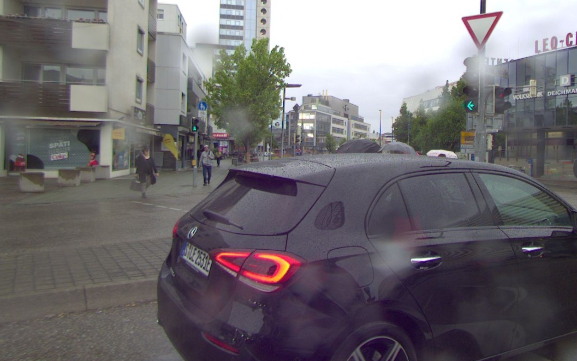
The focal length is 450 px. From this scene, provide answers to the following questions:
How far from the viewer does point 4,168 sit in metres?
21.9

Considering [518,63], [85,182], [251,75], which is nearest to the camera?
[518,63]

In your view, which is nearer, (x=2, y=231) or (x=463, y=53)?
(x=463, y=53)

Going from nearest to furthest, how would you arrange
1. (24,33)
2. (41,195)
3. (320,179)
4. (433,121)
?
(320,179), (41,195), (24,33), (433,121)

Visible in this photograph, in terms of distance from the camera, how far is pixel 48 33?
21.2 m

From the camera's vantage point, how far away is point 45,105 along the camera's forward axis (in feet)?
68.8

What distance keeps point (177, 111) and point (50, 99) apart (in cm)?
1118

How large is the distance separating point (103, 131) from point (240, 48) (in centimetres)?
1337

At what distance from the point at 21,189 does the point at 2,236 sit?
8895mm

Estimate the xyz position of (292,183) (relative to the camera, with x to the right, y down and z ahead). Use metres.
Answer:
(0.02, 0.01, 2.32)

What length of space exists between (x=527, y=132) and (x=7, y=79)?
2006 inches

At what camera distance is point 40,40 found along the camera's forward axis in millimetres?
20780

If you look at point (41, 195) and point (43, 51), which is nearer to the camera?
point (41, 195)

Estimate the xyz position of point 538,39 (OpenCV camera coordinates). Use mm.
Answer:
(4899, -2653, 8439)

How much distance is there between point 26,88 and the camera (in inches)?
821

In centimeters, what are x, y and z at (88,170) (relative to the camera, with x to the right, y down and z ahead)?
(-807, -42, 1895)

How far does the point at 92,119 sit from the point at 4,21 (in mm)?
5523

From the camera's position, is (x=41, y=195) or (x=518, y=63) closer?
(x=518, y=63)

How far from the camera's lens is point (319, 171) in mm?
2377

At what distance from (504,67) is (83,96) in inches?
722

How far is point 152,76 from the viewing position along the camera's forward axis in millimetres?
31196

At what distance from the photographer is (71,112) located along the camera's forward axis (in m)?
21.5

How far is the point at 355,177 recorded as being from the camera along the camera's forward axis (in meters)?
2.56
